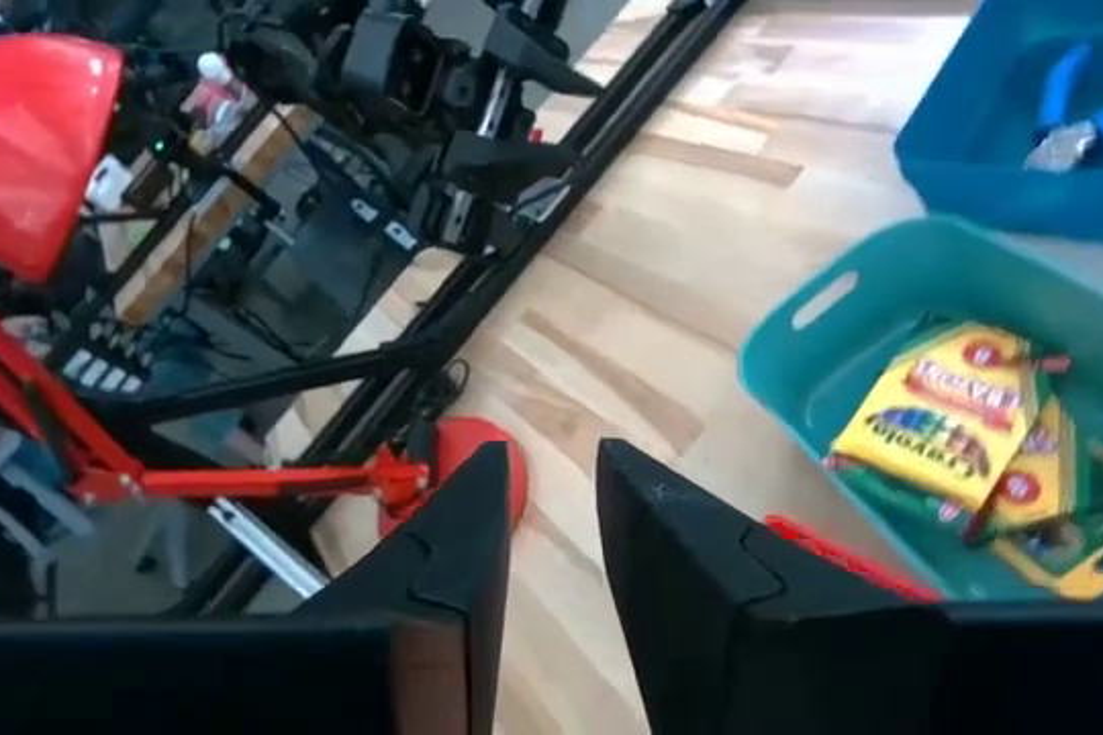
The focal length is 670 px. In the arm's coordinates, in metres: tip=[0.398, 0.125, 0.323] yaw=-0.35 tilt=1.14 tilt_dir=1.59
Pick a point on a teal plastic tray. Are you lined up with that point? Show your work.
Teal plastic tray: at (928, 266)
Spot straight below the gripper: below the picture
Error right in the picture ≈ 0.076 m
Error up in the picture ≈ 0.232 m
Picture right, in the arm's axes = (cos(yaw), sin(yaw)) = (cos(-0.35), sin(-0.35)) = (0.939, -0.343)
Picture up, in the arm's axes = (-sin(yaw), cos(yaw)) = (0.343, 0.939)
Move = error right × picture right + error up × picture up = 0.076 × (0.939, -0.343) + 0.232 × (0.343, 0.939) = (0.151, 0.192) m
Goal = tip + move = (0.398, 0.125) + (0.151, 0.192) = (0.549, 0.317) m
Distance to move = √(0.151² + 0.192²) = 0.244 m
Lined up (within 0.02 m)? 0.244 ≥ 0.02, so no
